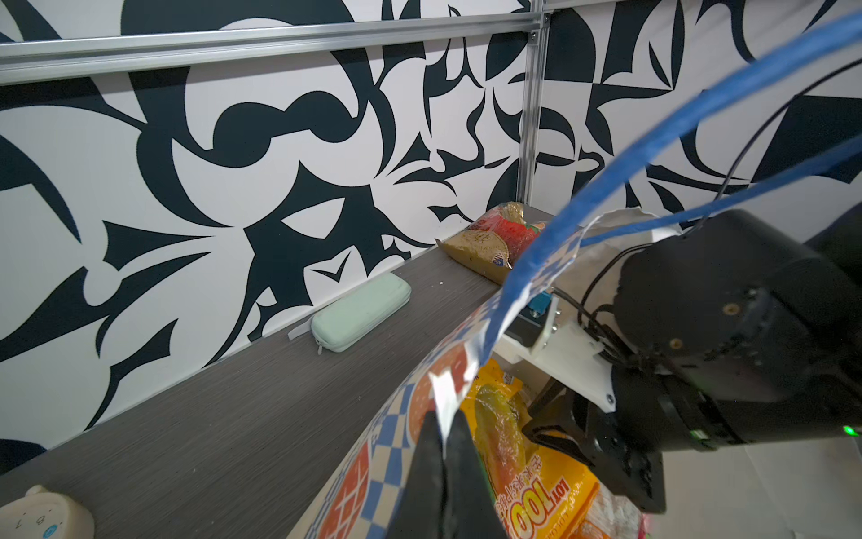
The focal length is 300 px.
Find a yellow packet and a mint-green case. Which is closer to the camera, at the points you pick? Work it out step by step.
Yellow packet: at (543, 485), depth ≈ 26.2 cm
Mint-green case: at (354, 315), depth ≈ 50.7 cm
Comparison: 26.2 < 50.7
Closer: yellow packet
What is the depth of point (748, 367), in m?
0.12
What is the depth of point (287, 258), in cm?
54.6
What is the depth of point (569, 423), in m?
0.20
